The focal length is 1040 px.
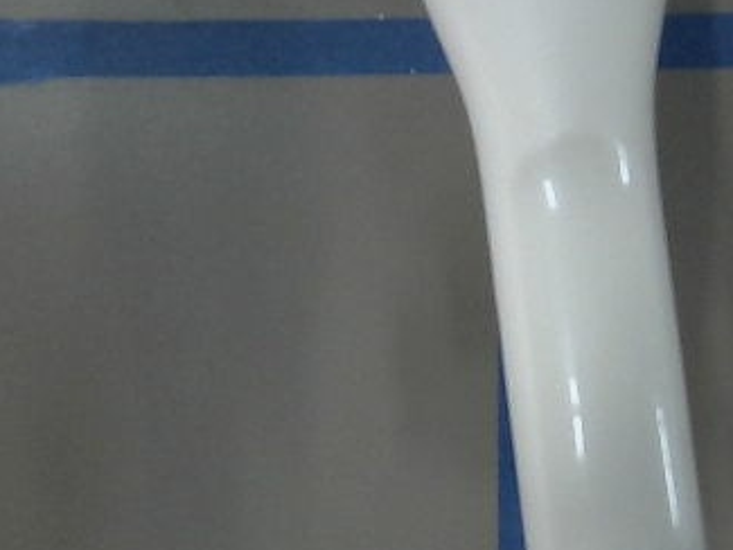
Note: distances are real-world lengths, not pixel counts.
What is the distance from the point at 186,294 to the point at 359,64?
0.179 feet

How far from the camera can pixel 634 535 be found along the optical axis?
5.40 inches

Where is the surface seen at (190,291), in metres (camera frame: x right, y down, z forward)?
(-0.033, 0.003, 0.200)

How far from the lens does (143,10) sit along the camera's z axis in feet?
0.599

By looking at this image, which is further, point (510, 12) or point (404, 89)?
point (404, 89)

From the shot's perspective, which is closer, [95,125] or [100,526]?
[95,125]

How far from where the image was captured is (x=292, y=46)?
18.3 cm

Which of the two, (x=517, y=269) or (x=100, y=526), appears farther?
(x=100, y=526)

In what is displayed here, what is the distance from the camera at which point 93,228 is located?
19.7cm

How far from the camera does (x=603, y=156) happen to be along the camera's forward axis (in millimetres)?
135

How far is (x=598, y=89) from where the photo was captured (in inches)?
5.24

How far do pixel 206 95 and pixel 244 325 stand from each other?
0.044 m

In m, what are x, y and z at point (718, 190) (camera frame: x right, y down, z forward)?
(0.066, -0.016, 0.189)

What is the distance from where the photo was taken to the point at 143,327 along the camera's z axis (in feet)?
0.665

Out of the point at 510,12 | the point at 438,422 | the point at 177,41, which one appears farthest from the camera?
the point at 438,422

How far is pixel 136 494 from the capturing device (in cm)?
21.5

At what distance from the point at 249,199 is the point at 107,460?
0.202 feet

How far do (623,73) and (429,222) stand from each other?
65 mm

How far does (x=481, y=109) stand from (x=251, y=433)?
9.6 cm

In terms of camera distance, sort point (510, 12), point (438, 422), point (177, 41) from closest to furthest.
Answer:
point (510, 12), point (177, 41), point (438, 422)

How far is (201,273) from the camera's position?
0.652 ft

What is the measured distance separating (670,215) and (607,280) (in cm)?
6.2

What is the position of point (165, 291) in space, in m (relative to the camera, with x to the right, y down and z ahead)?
(-0.037, 0.003, 0.200)
